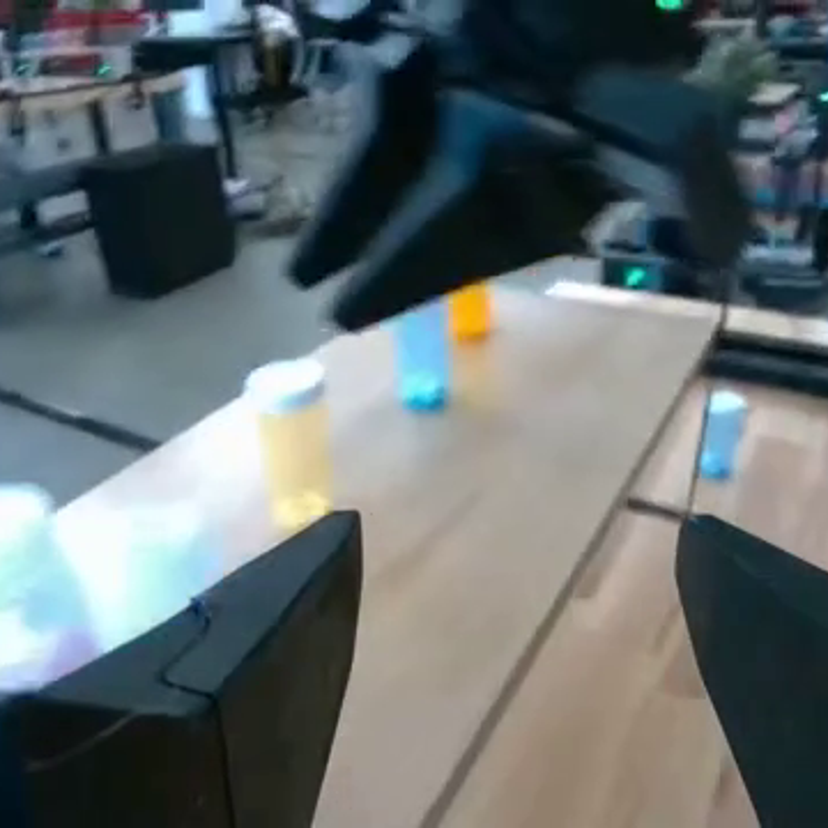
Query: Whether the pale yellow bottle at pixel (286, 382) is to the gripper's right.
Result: No
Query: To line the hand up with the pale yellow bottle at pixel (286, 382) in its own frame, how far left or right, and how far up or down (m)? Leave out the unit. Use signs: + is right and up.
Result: -0.074, -0.022
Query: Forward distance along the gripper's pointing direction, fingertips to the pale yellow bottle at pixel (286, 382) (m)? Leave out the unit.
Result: 0.153
